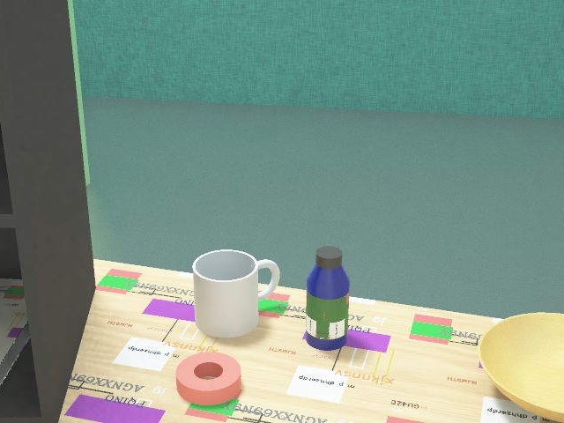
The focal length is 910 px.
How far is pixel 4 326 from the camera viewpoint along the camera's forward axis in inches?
40.49

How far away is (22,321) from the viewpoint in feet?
3.407

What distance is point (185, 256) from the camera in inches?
114.39

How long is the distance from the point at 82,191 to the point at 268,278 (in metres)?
1.719

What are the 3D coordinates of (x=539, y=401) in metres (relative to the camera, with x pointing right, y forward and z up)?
(0.273, 0.968, -0.201)

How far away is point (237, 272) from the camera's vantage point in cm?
112.2

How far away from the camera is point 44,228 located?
88.5cm

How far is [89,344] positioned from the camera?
3.492 ft

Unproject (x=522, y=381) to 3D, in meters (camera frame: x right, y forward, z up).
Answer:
(0.263, 1.000, -0.186)

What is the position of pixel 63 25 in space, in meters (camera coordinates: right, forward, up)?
(-0.239, 0.988, 0.203)

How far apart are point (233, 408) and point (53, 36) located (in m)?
0.433

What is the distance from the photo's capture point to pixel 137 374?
3.317 feet

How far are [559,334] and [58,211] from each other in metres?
0.577

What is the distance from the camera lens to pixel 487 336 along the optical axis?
39.89 inches

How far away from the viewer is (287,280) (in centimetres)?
277.5
